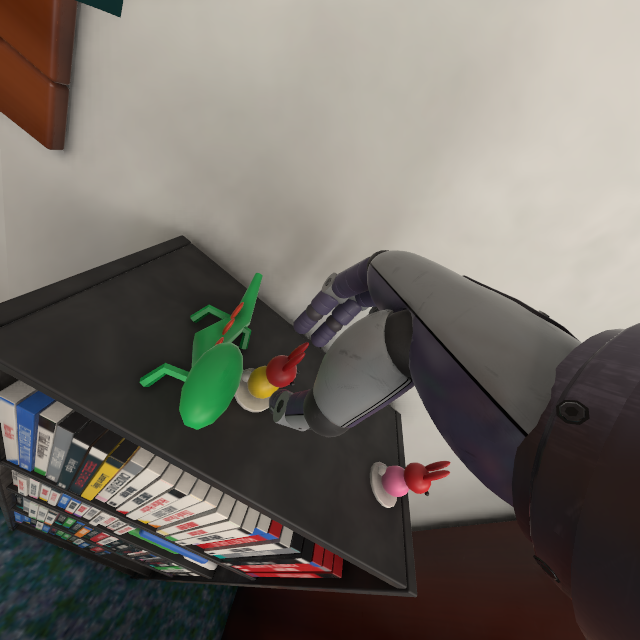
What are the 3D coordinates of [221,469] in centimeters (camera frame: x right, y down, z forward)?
(-7.0, 10.6, 16.9)

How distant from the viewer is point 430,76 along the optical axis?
177 mm

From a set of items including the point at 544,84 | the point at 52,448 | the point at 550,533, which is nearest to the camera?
the point at 550,533

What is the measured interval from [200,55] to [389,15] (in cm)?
15.0

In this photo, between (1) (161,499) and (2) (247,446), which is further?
(1) (161,499)

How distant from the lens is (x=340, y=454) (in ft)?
0.809

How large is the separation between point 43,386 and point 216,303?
5.39 inches

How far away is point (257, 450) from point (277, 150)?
0.265 metres

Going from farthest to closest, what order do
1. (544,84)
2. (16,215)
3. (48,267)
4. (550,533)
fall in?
(48,267), (16,215), (544,84), (550,533)

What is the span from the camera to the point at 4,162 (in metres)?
0.284

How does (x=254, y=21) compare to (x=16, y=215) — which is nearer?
(x=254, y=21)

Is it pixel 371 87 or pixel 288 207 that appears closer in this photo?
pixel 371 87

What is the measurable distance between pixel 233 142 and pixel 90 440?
0.284m

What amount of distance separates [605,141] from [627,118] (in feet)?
0.047

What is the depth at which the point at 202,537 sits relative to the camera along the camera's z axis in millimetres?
272

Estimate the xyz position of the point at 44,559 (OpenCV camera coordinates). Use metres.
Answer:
(-0.802, 0.697, 0.695)

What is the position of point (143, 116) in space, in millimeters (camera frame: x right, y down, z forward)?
(-169, -195, 229)

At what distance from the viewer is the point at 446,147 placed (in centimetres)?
19.7

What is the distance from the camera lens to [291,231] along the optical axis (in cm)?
26.1

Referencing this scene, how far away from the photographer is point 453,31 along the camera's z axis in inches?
6.45

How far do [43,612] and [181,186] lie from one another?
3.884 feet

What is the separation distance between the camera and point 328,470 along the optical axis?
22.6 cm

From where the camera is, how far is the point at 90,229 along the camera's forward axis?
1.022ft
